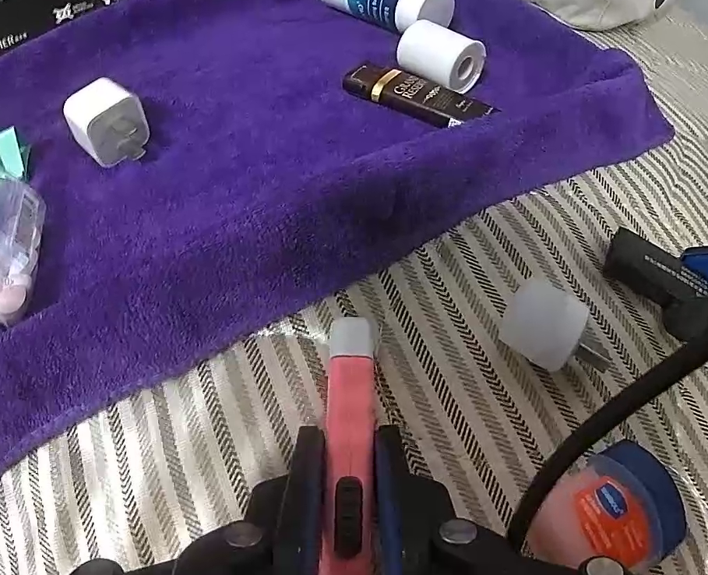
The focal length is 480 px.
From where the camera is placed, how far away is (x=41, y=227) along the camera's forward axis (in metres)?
0.157

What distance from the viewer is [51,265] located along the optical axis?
152mm

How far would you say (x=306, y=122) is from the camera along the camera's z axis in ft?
0.636

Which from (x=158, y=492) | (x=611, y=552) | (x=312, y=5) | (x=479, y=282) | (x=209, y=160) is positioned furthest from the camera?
(x=312, y=5)

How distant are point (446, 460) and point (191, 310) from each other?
8.0 centimetres

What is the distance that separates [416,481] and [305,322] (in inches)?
2.61

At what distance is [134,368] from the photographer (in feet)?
0.399

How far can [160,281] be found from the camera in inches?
4.45

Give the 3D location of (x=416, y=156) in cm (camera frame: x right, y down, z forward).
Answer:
(1.8, -3.8, 13.6)

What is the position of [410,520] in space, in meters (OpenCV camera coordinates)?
(0.011, 0.043, 0.081)

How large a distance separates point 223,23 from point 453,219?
7.61 inches

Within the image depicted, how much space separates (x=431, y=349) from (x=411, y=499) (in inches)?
2.36

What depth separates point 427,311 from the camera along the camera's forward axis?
149 millimetres

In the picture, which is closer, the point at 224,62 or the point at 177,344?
the point at 177,344

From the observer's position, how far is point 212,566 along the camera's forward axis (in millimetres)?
66

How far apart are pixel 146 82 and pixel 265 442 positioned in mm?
194

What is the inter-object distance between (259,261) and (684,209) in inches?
7.49

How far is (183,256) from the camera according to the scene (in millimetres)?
115

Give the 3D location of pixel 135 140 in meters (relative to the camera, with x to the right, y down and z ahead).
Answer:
(-0.090, -0.062, 0.179)

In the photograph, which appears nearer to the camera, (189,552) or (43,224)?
(189,552)

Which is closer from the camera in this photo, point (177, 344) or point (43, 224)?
point (177, 344)

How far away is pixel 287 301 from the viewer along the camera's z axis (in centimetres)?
14.0

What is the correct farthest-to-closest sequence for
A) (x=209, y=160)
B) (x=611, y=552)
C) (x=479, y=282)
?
(x=209, y=160)
(x=479, y=282)
(x=611, y=552)
